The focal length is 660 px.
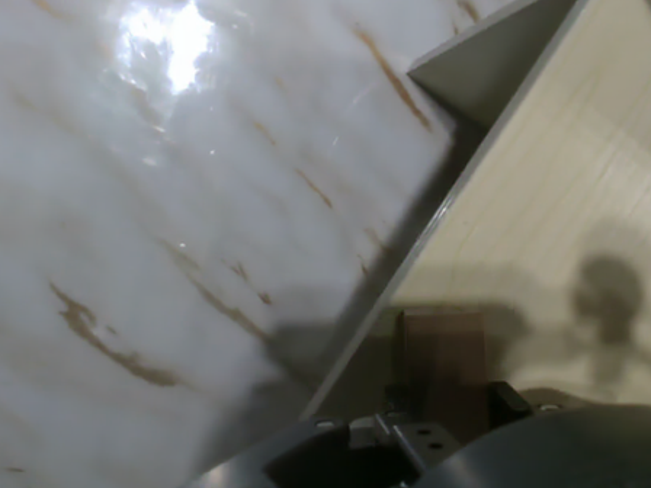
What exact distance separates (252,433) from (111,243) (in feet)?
0.567

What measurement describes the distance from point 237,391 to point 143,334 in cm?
8.0

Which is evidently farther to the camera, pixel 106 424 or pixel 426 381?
pixel 106 424

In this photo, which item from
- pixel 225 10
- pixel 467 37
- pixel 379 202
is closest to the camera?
pixel 467 37

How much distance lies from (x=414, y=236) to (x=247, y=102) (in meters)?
0.156

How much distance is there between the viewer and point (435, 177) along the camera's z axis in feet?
1.600

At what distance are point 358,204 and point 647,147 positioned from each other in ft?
0.877

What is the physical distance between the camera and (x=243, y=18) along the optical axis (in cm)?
45.4

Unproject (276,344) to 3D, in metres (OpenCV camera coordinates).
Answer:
(-0.036, 0.075, 0.485)

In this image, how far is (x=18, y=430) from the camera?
0.462 metres

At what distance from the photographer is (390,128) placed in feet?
1.569

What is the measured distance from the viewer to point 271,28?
458 millimetres

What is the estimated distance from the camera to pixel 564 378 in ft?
0.780

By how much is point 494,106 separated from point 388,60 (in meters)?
0.089

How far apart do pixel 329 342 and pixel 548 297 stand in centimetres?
27.6

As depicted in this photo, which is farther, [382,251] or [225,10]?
[382,251]

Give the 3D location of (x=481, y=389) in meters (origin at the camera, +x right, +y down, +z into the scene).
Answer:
(0.040, 0.037, 0.166)

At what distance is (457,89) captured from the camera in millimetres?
443

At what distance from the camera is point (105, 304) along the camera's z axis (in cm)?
46.2

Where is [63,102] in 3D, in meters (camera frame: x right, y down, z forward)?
(-0.175, -0.094, 0.443)

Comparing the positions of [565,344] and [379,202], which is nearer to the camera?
[565,344]

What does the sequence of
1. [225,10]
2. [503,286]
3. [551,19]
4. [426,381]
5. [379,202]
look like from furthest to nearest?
1. [379,202]
2. [225,10]
3. [551,19]
4. [503,286]
5. [426,381]

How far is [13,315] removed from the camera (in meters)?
0.453
